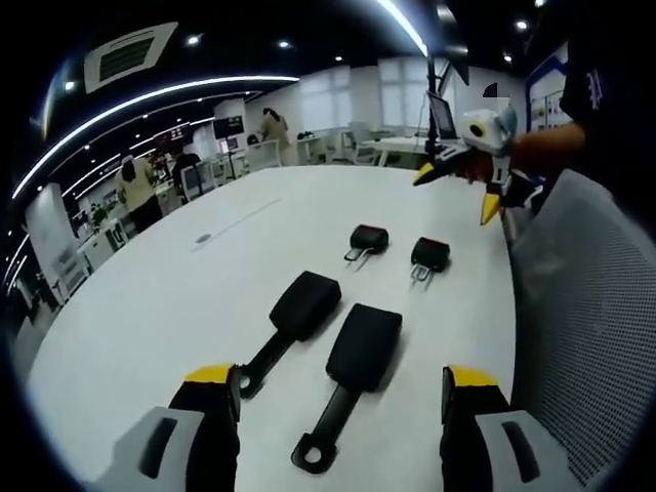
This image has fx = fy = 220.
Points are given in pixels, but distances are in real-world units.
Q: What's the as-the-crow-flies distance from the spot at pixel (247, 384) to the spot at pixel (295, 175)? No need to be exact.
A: 77 centimeters
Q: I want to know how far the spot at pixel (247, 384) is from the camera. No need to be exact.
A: 17 centimeters
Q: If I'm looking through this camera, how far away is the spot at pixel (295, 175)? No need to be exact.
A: 79 centimeters
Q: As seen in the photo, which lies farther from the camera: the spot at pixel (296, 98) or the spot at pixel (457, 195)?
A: the spot at pixel (296, 98)
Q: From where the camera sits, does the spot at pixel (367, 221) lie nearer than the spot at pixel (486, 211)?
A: nope
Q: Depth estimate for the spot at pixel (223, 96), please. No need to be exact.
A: 376 centimeters
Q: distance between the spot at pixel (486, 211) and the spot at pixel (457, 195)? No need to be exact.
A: 29 centimeters
